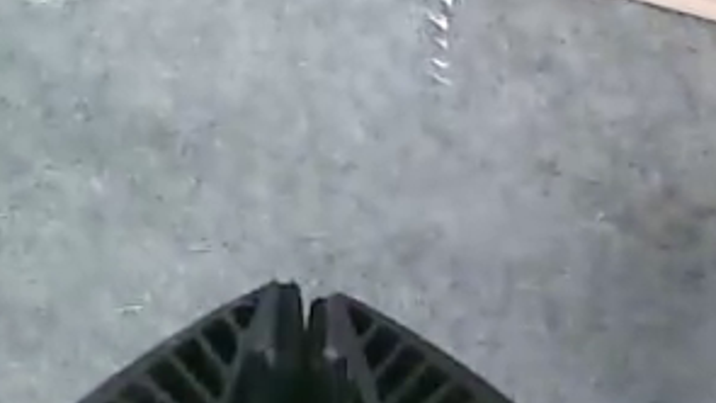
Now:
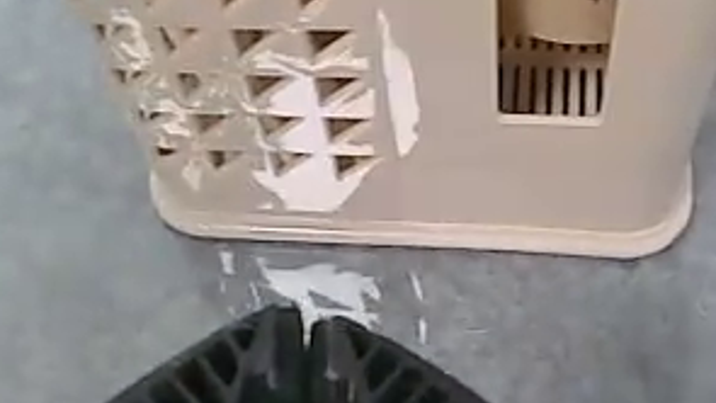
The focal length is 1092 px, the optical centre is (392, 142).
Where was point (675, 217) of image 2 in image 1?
out of view
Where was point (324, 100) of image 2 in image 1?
out of view
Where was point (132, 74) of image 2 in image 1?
out of view
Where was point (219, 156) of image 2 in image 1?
out of view
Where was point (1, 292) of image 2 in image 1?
out of view
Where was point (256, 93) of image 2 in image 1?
out of view
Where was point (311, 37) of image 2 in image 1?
out of view
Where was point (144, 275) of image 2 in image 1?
out of view
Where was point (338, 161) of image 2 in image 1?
out of view
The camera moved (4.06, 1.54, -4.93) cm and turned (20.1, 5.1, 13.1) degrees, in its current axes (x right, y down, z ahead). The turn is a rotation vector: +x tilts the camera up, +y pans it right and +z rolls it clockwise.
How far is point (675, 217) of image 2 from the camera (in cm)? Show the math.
Same point in image 1: out of view, so can't triangulate
Depth by eye ≈ 27.3 cm
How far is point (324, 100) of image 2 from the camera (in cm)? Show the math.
Same point in image 1: out of view, so can't triangulate
Depth by eye ≈ 23.4 cm
